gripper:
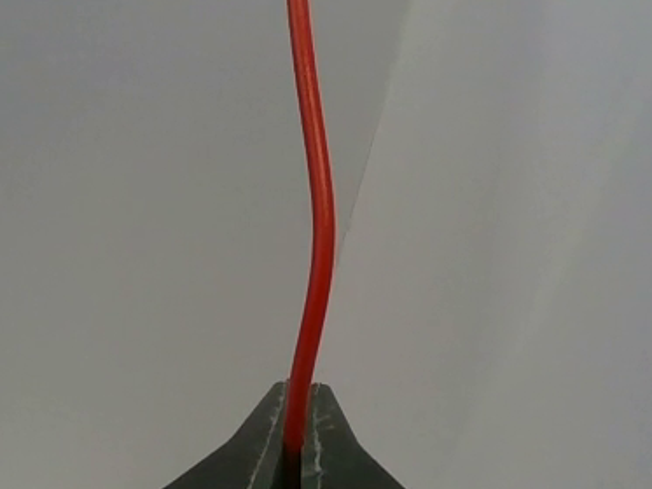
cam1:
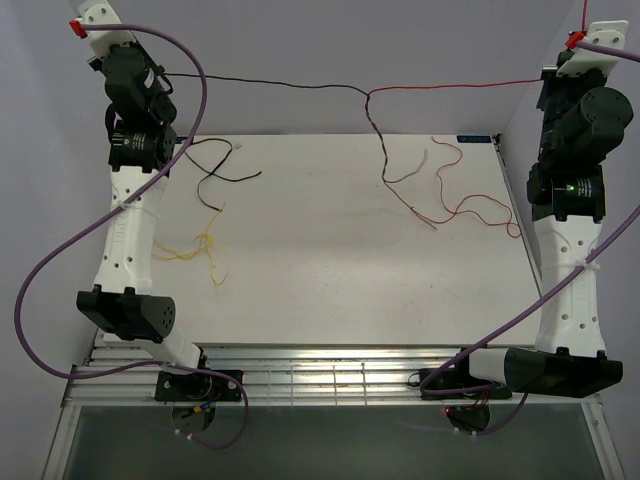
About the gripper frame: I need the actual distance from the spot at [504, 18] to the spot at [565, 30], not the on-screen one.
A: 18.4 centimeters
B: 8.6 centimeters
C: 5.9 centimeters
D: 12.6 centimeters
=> C: 5.9 centimeters
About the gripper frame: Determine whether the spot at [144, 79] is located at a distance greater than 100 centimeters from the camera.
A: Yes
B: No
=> B: No
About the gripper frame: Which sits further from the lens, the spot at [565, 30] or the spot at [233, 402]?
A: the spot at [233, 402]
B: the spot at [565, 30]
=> A: the spot at [233, 402]
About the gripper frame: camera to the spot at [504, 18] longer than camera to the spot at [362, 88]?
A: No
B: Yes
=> A: No
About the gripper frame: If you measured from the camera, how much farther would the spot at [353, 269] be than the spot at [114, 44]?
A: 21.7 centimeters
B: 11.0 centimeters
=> B: 11.0 centimeters
